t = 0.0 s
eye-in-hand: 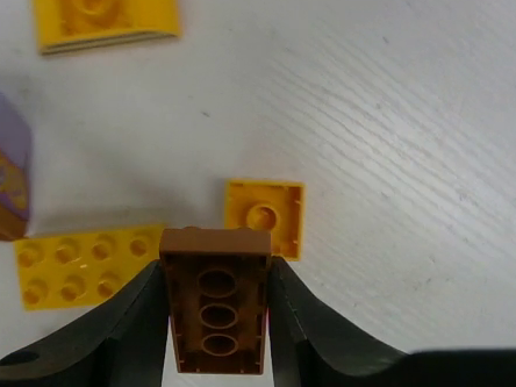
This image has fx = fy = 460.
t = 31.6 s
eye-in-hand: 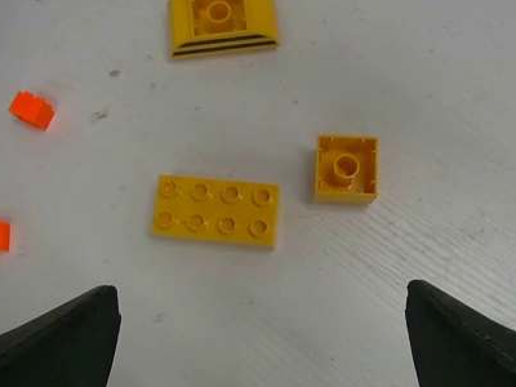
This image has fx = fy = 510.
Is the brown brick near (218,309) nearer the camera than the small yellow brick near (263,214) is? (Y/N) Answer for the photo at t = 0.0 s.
Y
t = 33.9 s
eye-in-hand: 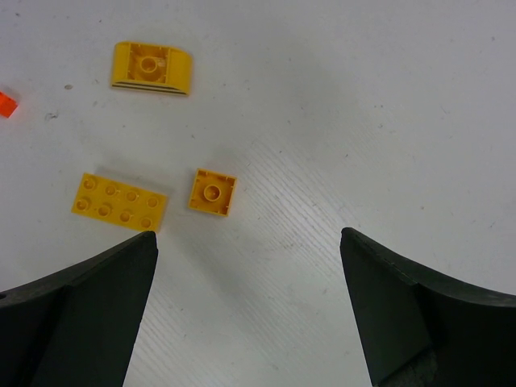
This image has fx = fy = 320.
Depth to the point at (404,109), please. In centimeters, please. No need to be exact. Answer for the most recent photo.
About 30 centimeters
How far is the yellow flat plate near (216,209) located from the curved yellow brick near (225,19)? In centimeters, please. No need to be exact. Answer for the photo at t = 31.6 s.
About 11 centimeters
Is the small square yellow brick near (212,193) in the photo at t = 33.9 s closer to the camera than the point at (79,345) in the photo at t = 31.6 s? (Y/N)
N
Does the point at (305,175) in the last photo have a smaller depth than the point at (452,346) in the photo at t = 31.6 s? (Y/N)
N
